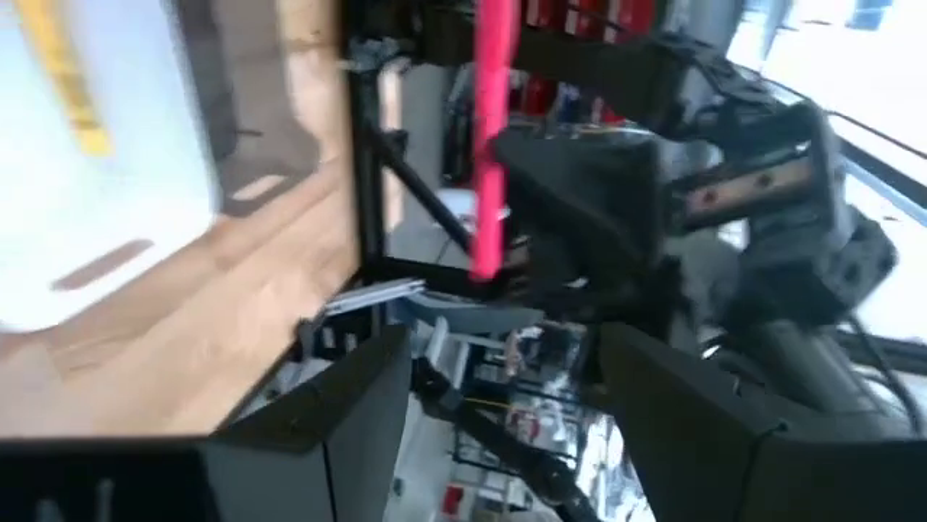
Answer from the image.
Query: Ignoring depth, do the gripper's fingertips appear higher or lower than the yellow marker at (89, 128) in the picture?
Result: Lower.
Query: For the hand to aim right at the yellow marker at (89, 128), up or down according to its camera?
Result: Up.
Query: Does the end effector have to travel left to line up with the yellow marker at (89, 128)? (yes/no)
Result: Yes.
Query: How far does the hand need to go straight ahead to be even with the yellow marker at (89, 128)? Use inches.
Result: 8.1in.
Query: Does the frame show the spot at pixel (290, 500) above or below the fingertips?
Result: Below.
